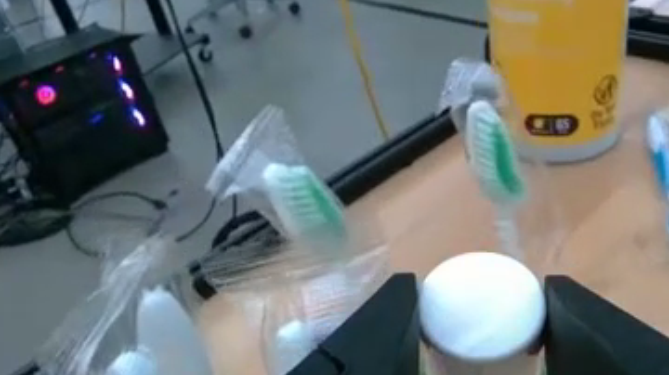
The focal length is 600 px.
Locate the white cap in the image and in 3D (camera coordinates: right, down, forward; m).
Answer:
[480,307], at (0.025, 0.020, 0.099)

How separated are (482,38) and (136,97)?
5.249 feet

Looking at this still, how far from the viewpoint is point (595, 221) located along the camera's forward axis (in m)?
0.395

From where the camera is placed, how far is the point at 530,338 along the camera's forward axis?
3.71 inches

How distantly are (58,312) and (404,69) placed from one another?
1.698m

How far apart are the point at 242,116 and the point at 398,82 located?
0.693 metres

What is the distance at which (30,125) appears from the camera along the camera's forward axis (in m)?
2.244

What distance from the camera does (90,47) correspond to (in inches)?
90.57

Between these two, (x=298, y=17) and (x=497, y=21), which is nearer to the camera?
(x=497, y=21)

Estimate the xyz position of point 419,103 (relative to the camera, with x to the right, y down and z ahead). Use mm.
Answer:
(352, -347, 2451)

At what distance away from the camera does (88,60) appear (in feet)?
7.576

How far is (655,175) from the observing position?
0.422 meters

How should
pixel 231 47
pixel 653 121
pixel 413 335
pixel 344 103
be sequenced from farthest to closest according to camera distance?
pixel 231 47 > pixel 344 103 > pixel 653 121 > pixel 413 335

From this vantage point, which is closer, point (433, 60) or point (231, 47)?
point (433, 60)

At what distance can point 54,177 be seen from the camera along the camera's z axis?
2.339 m

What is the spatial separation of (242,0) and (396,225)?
11.318 feet

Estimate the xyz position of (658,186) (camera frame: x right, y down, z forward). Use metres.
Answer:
(0.238, -0.001, 0.411)

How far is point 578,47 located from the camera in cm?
40.3
